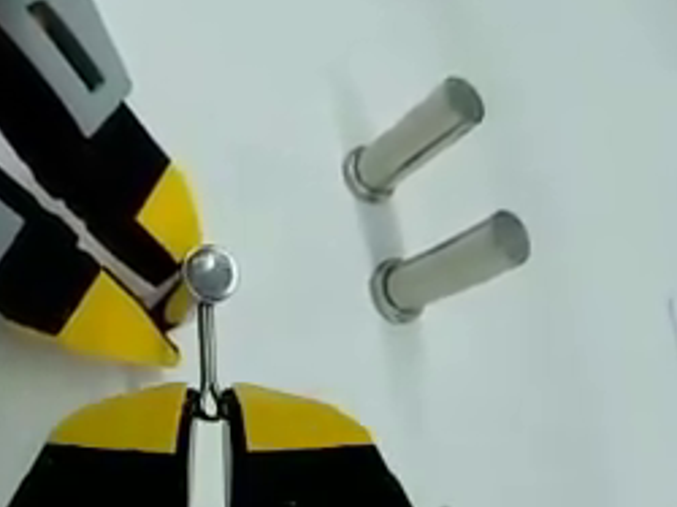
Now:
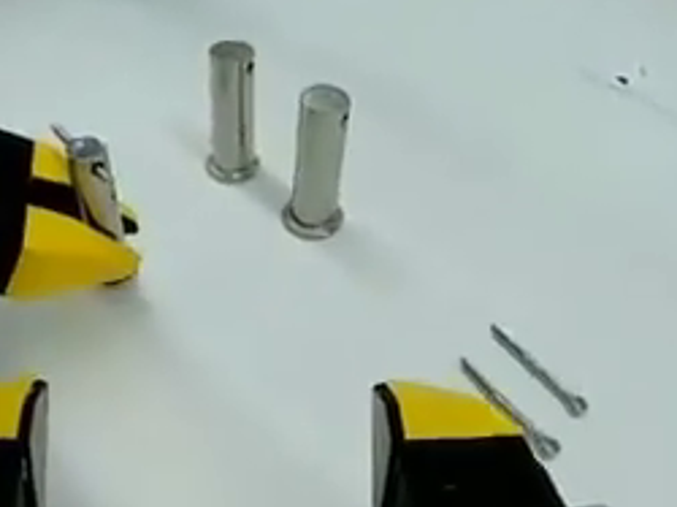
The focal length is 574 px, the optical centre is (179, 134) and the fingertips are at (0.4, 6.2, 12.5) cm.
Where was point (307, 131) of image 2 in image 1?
[473, 244]
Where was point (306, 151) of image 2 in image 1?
[454, 254]
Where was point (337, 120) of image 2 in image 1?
[505, 255]
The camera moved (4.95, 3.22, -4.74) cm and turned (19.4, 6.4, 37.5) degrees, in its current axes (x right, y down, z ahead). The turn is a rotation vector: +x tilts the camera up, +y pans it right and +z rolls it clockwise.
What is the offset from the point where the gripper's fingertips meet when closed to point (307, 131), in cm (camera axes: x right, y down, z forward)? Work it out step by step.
In image 1: (473, 244)
Lens distortion: too large to triangulate
Depth by eye ≈ 21.4 cm
Right of the camera = (x - centre x) × depth / focal length = (307 - 179) × 21.4 / 574 = 4.8 cm
Down from the camera = (y - centre y) × depth / focal length = (131 - 134) × 21.4 / 574 = -0.1 cm
From the fingertips = (right, down, depth) - fingertips = (4.8, -0.1, 21.4) - (0.4, 6.2, 12.5) = (4.4, -6.3, 8.9) cm
Between the fingers? no
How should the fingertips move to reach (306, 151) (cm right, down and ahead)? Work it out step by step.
In image 1: (454, 254)
Lens distortion: too large to triangulate
Depth by eye ≈ 21.9 cm
Right of the camera = (x - centre x) × depth / focal length = (306 - 179) × 21.9 / 574 = 4.8 cm
Down from the camera = (y - centre y) × depth / focal length = (151 - 134) × 21.9 / 574 = 0.6 cm
From the fingertips = (right, down, depth) - fingertips = (4.8, 0.6, 21.9) - (0.4, 6.2, 12.5) = (4.4, -5.6, 9.4) cm
Between the fingers? no
